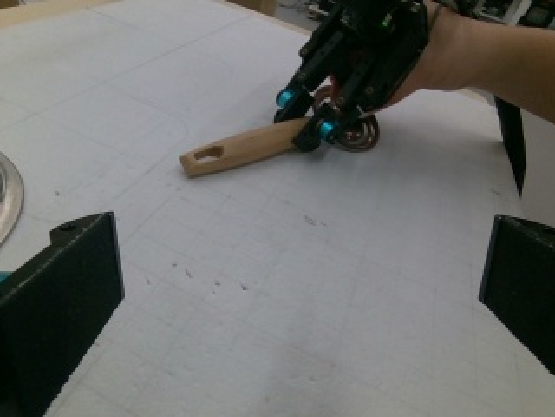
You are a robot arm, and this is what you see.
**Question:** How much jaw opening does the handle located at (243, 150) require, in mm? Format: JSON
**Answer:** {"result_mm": 24}

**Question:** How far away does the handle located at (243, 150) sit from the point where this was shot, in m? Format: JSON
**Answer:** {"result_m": 0.277}

